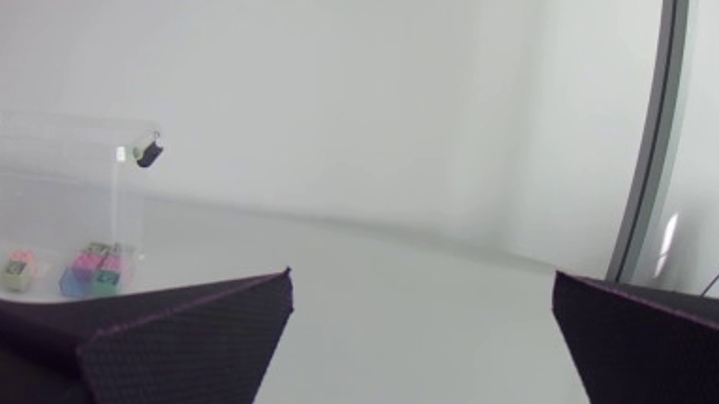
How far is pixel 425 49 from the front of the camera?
2.468 ft

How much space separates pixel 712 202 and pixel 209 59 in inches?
50.98

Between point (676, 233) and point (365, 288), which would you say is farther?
point (676, 233)

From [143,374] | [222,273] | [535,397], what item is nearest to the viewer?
[143,374]

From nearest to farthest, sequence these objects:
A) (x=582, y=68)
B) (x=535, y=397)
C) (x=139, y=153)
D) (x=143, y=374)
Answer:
(x=143, y=374)
(x=535, y=397)
(x=139, y=153)
(x=582, y=68)

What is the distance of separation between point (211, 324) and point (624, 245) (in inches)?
30.00

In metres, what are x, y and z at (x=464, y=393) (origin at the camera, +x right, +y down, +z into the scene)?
(0.092, 0.181, 0.362)

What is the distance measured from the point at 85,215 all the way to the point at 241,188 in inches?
17.78

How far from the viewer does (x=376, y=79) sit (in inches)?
30.11

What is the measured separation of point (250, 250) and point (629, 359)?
599 millimetres

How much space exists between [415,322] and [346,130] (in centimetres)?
41.6

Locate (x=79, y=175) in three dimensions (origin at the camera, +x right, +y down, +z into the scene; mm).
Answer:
(-268, -19, 343)

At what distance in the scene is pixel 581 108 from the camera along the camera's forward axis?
0.796m

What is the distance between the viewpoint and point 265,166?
0.799 metres

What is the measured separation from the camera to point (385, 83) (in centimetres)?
76.7

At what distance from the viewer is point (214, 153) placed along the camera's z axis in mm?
786

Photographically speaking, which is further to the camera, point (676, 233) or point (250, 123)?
point (676, 233)

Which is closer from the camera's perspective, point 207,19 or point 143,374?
point 143,374

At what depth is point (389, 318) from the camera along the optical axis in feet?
1.614

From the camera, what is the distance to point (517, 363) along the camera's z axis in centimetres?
41.5

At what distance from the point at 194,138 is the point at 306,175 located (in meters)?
0.234

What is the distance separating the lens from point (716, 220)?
905 millimetres

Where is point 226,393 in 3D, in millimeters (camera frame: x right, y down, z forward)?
(-27, 37, 75)
